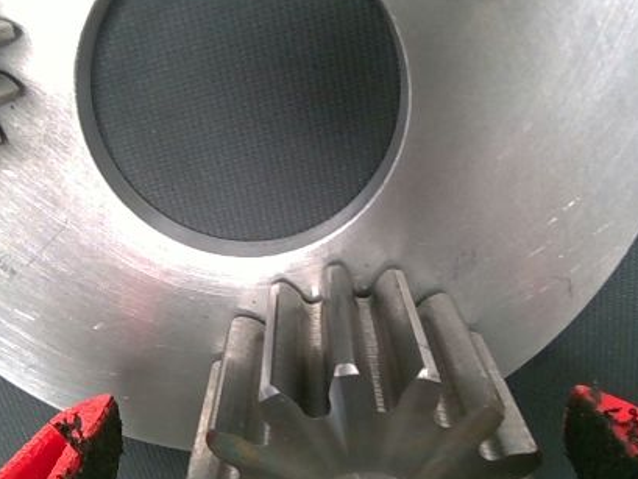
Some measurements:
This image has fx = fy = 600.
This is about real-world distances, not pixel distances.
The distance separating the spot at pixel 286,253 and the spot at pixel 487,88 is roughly 4.1 cm.
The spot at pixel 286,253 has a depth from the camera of 10.1 cm.
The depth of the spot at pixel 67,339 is 10.4 cm.
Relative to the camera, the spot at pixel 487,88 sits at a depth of 9.0 cm.
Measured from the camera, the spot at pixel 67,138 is 9.1 cm away.
